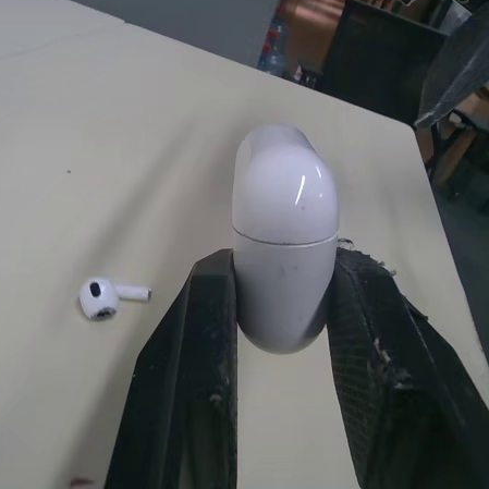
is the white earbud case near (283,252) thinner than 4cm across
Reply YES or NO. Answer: YES
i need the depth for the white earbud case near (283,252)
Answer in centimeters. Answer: 7.6
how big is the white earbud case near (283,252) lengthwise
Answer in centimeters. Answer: 4.6
